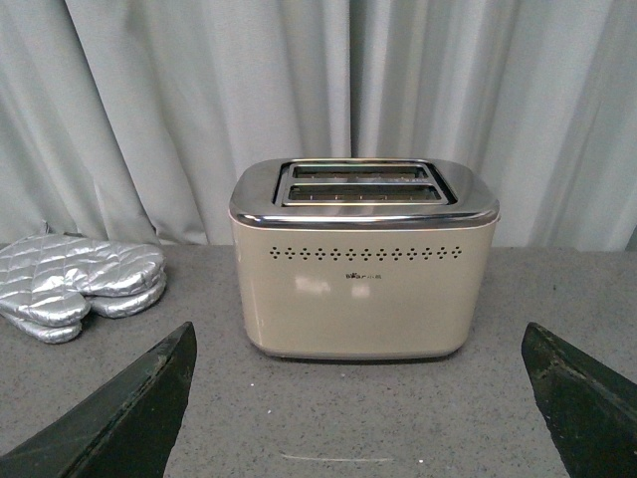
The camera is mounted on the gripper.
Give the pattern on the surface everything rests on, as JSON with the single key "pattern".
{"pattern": "speckled"}
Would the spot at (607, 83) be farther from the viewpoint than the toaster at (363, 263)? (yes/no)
Yes.
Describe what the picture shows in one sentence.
A beige toaster with a shiny metal top stands on a grey surface in front of pale curtains, with a silver quilted oven mitt to its left and two dark gripper fingers in the foreground.
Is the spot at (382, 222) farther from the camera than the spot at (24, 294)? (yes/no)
No.
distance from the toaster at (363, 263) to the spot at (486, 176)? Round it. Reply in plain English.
roughly 38 centimetres
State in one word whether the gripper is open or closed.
Open
